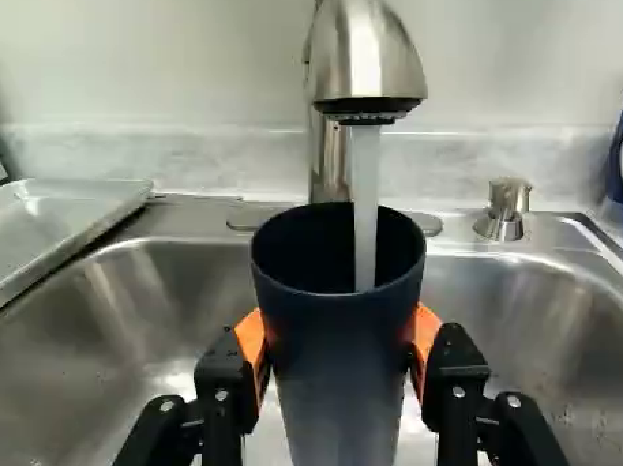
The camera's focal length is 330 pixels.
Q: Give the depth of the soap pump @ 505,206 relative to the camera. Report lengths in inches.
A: roughly 13.3in
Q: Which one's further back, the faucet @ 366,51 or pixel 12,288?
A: pixel 12,288
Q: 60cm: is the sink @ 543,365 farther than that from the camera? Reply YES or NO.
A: NO
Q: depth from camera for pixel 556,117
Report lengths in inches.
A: roughly 15.4in
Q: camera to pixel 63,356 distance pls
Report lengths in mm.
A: roughly 341mm
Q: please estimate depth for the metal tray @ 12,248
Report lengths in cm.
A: roughly 44.0cm
